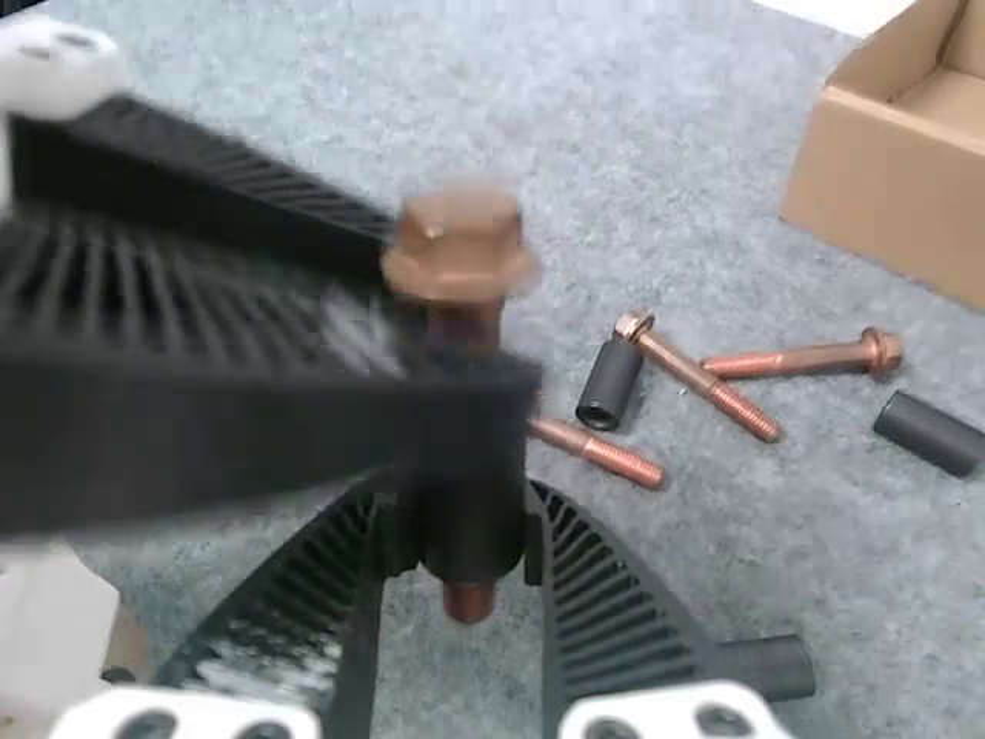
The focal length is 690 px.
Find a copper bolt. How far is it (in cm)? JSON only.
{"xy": [634, 327], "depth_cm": 28.0}
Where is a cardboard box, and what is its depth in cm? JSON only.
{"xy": [887, 177], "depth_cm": 28.9}
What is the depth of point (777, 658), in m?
0.203
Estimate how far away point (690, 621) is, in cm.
9.0
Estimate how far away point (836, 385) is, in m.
0.278
